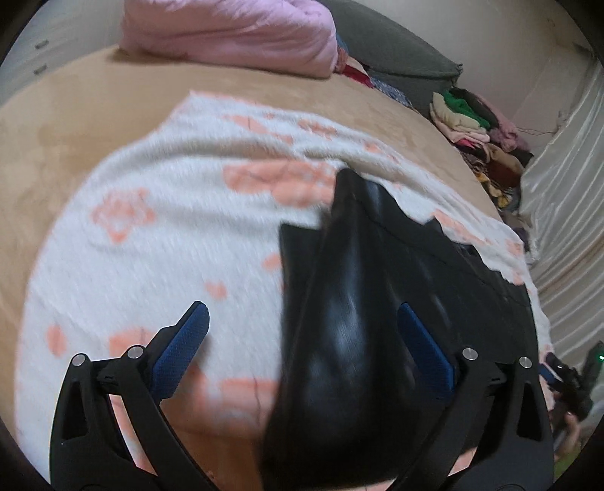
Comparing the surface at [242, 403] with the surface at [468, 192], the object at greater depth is the surface at [468, 192].
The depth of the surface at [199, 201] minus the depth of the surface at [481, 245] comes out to -19.1 centimeters.
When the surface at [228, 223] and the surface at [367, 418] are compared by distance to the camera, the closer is the surface at [367, 418].
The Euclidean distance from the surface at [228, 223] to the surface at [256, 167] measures 8.0 centimeters.
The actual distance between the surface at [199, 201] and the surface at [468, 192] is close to 80.3 centimeters.
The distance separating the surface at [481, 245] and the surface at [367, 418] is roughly 44.9 centimeters.
